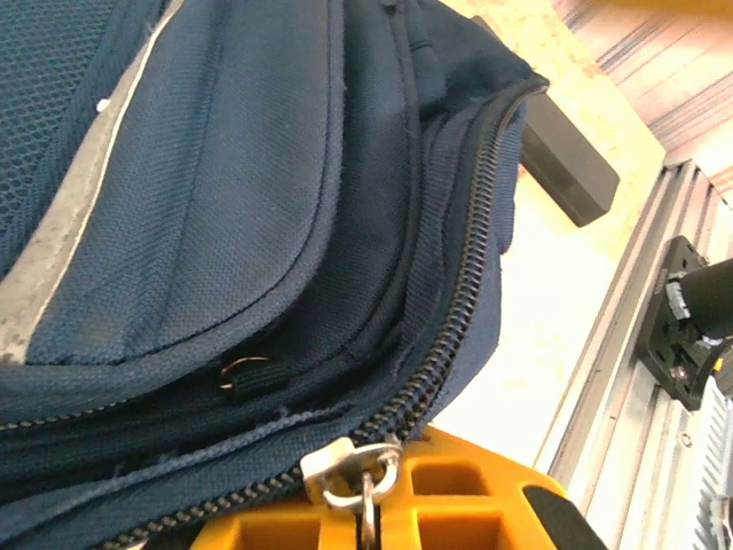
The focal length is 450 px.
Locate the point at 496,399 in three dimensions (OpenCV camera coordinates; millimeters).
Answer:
(78, 73, 262)

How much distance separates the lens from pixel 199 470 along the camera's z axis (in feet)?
0.207

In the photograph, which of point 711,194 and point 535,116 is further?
point 711,194

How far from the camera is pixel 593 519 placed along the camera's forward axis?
26.7 centimetres

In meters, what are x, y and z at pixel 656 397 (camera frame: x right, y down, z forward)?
(0.229, 0.095, 0.346)

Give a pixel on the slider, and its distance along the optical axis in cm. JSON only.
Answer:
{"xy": [340, 468], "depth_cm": 6.2}

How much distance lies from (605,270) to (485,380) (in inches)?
7.48

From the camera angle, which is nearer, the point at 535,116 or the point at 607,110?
the point at 535,116

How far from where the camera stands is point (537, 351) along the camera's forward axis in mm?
296

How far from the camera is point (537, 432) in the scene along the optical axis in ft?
0.884

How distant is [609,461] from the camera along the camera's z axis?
29.3 centimetres

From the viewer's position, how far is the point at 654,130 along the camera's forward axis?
60.1 centimetres

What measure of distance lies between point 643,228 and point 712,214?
19.5 cm

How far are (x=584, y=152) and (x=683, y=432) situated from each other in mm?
238

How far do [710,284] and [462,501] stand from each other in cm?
40.0

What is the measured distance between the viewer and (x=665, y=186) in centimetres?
53.1

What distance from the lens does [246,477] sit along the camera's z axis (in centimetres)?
6.1

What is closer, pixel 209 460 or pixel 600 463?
pixel 209 460
